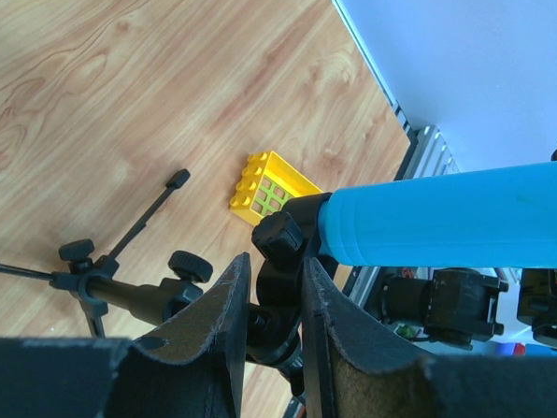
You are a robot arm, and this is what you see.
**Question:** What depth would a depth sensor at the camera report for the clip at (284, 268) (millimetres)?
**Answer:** 146

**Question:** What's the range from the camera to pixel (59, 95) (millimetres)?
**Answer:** 293

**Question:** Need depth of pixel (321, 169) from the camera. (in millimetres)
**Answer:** 488

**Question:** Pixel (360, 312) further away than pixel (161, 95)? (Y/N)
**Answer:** N.

